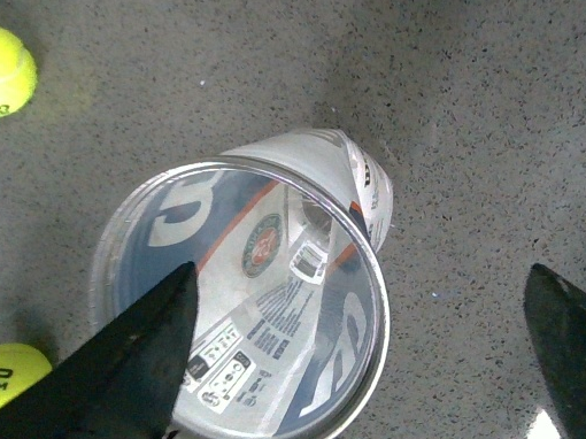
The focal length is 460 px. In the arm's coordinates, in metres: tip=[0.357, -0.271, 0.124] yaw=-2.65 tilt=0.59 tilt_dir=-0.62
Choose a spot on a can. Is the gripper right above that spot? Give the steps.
Can: pixel (251, 386)
Where the gripper would land: (364, 272)
Error right in the image ≈ -0.041 m
Error up in the image ≈ -0.045 m
Image right, in the arm's axes = (cos(yaw), sin(yaw)) = (cos(-2.65), sin(-2.65)) = (-0.882, -0.472)
Image up, in the arm's axes = (-sin(yaw), cos(yaw)) = (0.472, -0.882)
Move = error right × image right + error up × image up = -0.041 × (-0.882, -0.472) + (-0.045) × (0.472, -0.882) = (0.015, 0.059) m
Goal = tip + move = (0.357, -0.271) + (0.015, 0.059) = (0.372, -0.212) m
Distance to move = √(0.015² + 0.059²) = 0.061 m
Lined up (within 0.02 m)? 0.061 ≥ 0.02, so no
